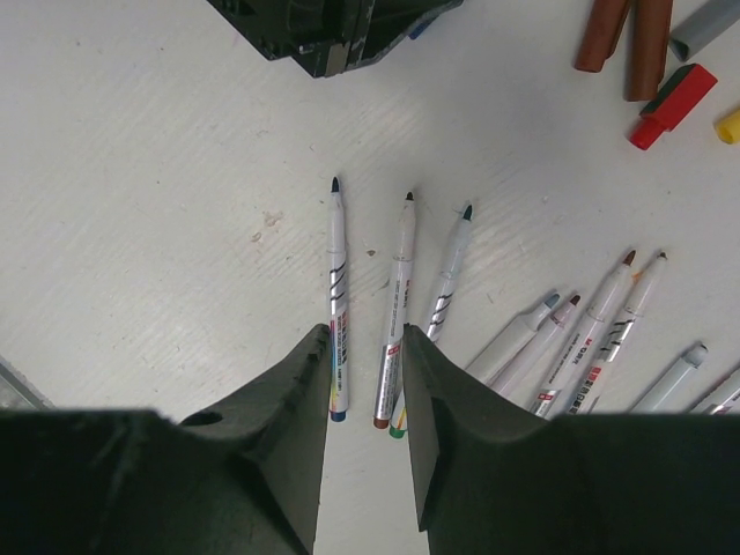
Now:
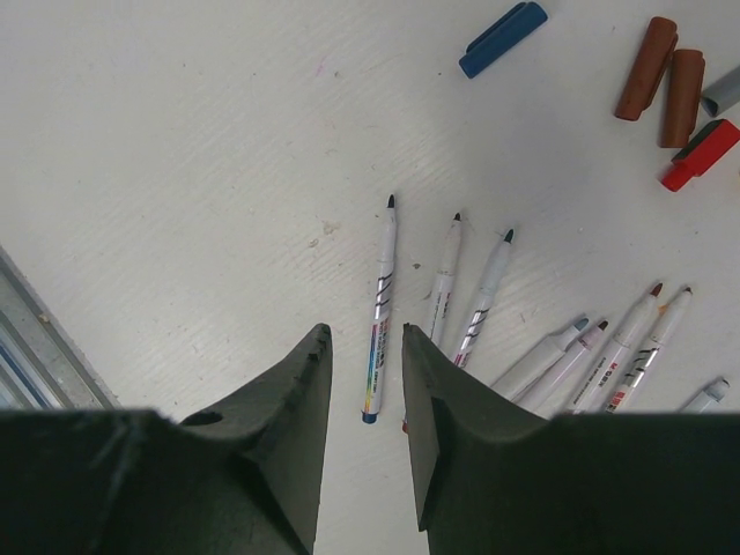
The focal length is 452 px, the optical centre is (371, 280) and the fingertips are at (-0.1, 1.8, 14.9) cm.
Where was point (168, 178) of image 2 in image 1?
[84, 177]
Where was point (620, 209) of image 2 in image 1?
[586, 173]
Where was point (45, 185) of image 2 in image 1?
out of view
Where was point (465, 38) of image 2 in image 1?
out of view
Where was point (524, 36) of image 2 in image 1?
out of view
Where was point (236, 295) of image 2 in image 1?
[180, 300]
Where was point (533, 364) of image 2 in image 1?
[504, 347]
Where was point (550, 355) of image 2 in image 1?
[522, 336]
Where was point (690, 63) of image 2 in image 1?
[656, 1]
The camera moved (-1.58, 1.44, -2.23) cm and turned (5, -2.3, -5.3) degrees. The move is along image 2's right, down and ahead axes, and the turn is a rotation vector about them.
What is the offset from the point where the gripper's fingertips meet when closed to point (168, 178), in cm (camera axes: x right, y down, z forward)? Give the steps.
Same point in image 1: (84, 177)
Lens distortion: small
Corrected for the turn = (84, 177) rotated by (-5, 2.3, 5.3) degrees = (122, 196)
Parallax in x = 122 - 168 = -46 px
Pixels from centre = 122 - 371 = -249 px
Depth = (focal length × move right - pixels from centre × move ahead) / parallax = (452 × (-1.58) - (-249) × (-2.23)) / (-46) = (-714.16 - 555.27) / (-46) = -1269.43 / (-46) = 27.6 cm
Right of the camera = (x - centre x) × depth / focal length = (168 - 371) × 27.6 / 452 = -12.4 cm
Down from the camera = (y - centre y) × depth / focal length = (178 - 280) × 27.6 / 452 = -6.2 cm
Offset = (right, down, depth) - fingertips = (-12.4, -6.2, 27.6) - (-0.1, 1.8, 14.9) = (-12.3, -8.0, 12.7) cm
Would the fingertips close on that exact spot? no
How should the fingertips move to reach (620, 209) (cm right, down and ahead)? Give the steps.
Same point in image 1: (586, 173)
Lens distortion: small
Corrected for the turn = (586, 173) rotated by (-5, 2.3, 5.3) degrees = (613, 233)
Parallax in y = 233 - 209 = 24 px
Pixels from centre = 233 - 280 = -47 px
Depth = (focal length × move down - pixels from centre × move ahead) / parallax = (452 × 1.44 - (-47) × (-2.23)) / 24 = (650.88 - 104.81) / 24 = 546.07 / 24 = 22.8 cm
Right of the camera = (x - centre x) × depth / focal length = (620 - 371) × 22.8 / 452 = 12.6 cm
Down from the camera = (y - centre y) × depth / focal length = (209 - 280) × 22.8 / 452 = -3.6 cm
Offset = (right, down, depth) - fingertips = (12.6, -3.6, 22.8) - (-0.1, 1.8, 14.9) = (12.7, -5.4, 7.9) cm
Would the fingertips close on that exact spot? no
